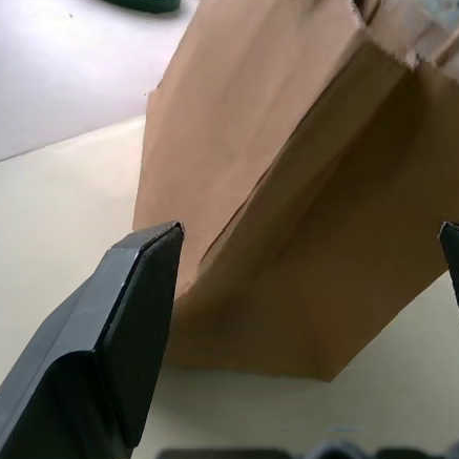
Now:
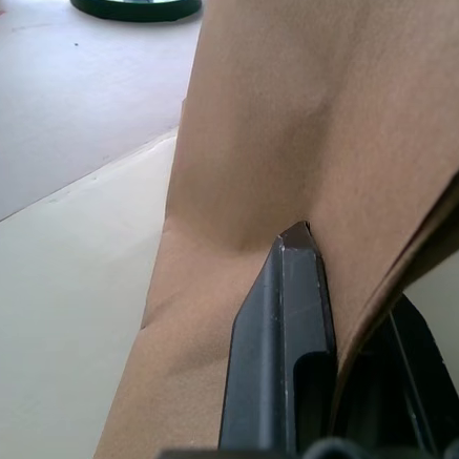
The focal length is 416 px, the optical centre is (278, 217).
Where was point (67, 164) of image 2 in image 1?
[66, 118]
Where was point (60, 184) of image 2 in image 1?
[62, 133]
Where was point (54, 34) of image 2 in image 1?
out of view
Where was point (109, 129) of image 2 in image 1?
[100, 98]
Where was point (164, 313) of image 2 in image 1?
hidden
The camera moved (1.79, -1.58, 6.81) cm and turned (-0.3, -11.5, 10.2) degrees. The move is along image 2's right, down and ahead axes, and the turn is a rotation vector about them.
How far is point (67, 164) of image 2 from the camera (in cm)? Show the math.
In image 1: (66, 118)
Lens distortion: small
With the camera's turn undone = (66, 118) rotated by (0.3, 11.5, -10.2) degrees = (149, 153)
Shift in x = 149 − 67 = 82 px
Pixels from centre = 149 − 278 = -129 px
Depth = (focal length × move right − pixels from centre × move ahead) / shift = (416 × 1.79 − (-129) × 6.81) / 82 = (744.64 − (-878.49)) / 82 = 1623.13 / 82 = 19.8 cm
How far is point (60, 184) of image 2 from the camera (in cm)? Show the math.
In image 1: (62, 133)
Lens distortion: small
With the camera's turn undone = (62, 133) rotated by (0.3, 11.5, -10.2) degrees = (148, 167)
Shift in x = 148 − 60 = 88 px
Pixels from centre = 148 − 278 = -130 px
Depth = (focal length × move right − pixels from centre × move ahead) / shift = (416 × 1.79 − (-130) × 6.81) / 88 = (744.64 − (-885.3)) / 88 = 1629.94 / 88 = 18.5 cm
